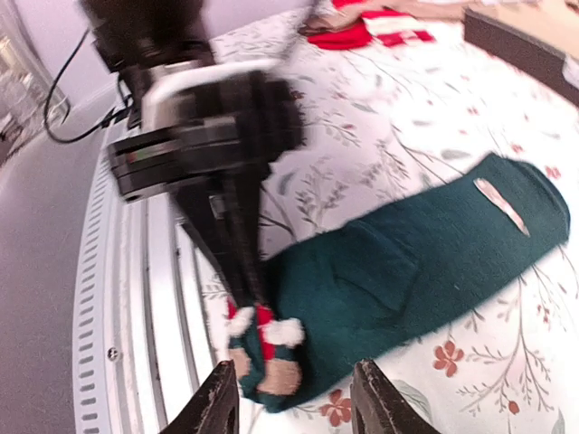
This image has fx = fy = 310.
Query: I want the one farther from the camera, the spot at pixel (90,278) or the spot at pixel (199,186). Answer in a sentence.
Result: Measured from the camera, the farther of the spot at pixel (90,278) and the spot at pixel (199,186) is the spot at pixel (90,278).
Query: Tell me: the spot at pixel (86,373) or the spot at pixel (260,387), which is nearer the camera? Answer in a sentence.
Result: Of the spot at pixel (86,373) and the spot at pixel (260,387), the camera is closer to the spot at pixel (260,387).
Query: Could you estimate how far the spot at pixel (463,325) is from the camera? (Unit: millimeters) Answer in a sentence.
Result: In this image, the depth of the spot at pixel (463,325) is roughly 143mm.
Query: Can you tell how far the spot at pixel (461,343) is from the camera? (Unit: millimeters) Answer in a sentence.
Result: The spot at pixel (461,343) sits 138mm from the camera.
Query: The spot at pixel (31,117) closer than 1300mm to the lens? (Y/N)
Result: Y
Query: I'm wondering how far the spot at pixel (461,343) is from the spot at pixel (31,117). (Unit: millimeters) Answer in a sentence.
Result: Taking depth into account, the spot at pixel (31,117) and the spot at pixel (461,343) are 933mm apart.
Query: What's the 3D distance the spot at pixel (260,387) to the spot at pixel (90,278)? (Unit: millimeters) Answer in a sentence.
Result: The segment joining the spot at pixel (260,387) and the spot at pixel (90,278) has a length of 195mm.
